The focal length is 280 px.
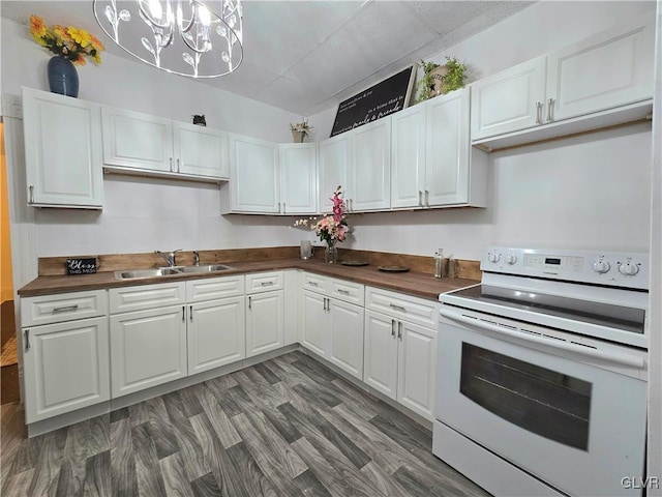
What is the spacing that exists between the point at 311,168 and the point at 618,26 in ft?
7.91

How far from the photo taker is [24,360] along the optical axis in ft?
5.56

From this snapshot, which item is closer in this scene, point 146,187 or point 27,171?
point 27,171

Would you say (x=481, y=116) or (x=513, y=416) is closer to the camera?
(x=513, y=416)

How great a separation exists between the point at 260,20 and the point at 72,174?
68.4 inches

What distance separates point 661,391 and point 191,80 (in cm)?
364

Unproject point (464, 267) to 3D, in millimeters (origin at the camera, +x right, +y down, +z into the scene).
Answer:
(1026, 147, 2166)

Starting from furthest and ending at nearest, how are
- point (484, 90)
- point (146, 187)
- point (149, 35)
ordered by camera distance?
point (146, 187) → point (149, 35) → point (484, 90)

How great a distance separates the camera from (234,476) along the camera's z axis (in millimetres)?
1506

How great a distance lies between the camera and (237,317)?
254 centimetres

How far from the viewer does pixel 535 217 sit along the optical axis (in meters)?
1.84

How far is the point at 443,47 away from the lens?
229cm

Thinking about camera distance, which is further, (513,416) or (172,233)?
(172,233)

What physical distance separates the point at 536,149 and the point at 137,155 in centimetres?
294

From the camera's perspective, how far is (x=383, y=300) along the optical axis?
205 cm

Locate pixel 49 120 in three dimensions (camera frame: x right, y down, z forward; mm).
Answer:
(-1946, -882, 1952)

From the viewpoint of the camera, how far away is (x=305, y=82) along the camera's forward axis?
2867 millimetres

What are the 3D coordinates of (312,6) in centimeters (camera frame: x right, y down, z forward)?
(-12, -160, 188)

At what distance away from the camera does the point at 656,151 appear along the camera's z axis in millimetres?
557

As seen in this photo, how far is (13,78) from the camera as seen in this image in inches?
81.0

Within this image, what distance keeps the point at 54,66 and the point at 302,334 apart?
289 cm

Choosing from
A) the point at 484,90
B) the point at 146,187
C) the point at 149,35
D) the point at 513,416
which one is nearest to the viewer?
the point at 513,416

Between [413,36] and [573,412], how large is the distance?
2541 millimetres
